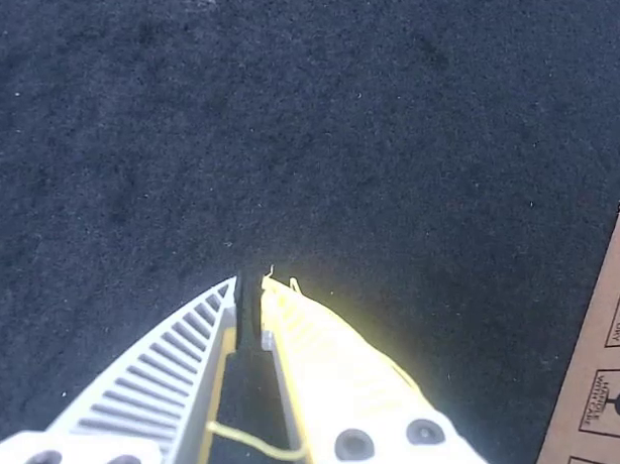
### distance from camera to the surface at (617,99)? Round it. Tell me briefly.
I'd say 0.23 m.

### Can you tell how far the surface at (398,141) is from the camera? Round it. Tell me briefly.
It's 0.20 m away.

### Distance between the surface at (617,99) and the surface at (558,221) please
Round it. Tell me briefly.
Close to 0.08 m.

